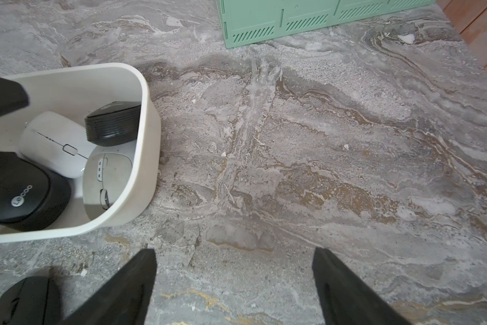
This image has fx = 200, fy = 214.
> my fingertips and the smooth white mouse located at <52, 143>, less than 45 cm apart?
Yes
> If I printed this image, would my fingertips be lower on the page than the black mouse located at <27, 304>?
No
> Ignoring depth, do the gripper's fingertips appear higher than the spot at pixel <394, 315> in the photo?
Yes
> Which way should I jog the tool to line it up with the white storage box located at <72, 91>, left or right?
Left
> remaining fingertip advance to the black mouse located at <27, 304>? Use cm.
Around 3.5 cm
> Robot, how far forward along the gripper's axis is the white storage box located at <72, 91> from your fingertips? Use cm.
Around 18.2 cm
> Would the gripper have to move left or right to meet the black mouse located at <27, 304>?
Left
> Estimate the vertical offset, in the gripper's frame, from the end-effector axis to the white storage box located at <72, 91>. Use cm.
Up 3.6 cm
